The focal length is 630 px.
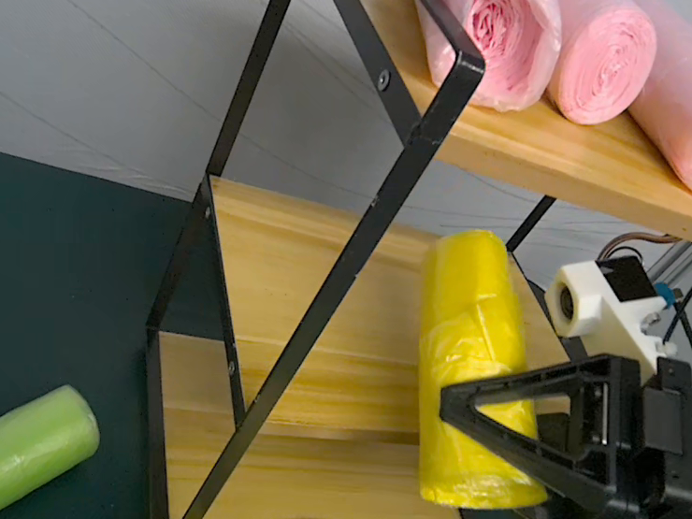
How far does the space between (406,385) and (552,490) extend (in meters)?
0.124

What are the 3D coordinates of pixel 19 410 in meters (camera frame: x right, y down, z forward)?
(-0.219, 0.095, 0.402)

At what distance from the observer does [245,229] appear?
422mm

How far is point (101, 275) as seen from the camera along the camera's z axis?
1.881ft

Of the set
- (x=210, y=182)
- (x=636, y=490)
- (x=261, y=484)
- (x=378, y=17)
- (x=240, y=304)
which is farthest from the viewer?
(x=261, y=484)

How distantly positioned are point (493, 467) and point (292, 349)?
10.1 cm

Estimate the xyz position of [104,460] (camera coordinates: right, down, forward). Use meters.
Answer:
(-0.181, 0.141, 0.447)

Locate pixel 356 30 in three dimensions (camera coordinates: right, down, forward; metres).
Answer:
(0.004, -0.090, 0.285)

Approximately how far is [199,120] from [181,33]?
8.4cm

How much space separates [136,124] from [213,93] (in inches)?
3.39

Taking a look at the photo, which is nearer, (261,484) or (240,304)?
(240,304)

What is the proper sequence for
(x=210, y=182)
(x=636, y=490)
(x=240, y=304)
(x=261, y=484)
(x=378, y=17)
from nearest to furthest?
(x=636, y=490) → (x=378, y=17) → (x=240, y=304) → (x=210, y=182) → (x=261, y=484)

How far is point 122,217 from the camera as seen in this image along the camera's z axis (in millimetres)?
644

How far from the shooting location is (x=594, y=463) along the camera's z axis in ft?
0.842

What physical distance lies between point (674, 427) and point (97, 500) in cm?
36.4

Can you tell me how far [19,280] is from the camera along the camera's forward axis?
528 millimetres

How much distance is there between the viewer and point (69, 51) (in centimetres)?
61.2

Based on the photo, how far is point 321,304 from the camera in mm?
271

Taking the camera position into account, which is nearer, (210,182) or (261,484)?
(210,182)

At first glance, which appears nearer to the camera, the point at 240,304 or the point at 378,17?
the point at 378,17

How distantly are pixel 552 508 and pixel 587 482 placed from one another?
0.034 meters

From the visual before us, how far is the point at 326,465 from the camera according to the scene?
526 mm

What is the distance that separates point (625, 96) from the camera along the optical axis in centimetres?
30.8
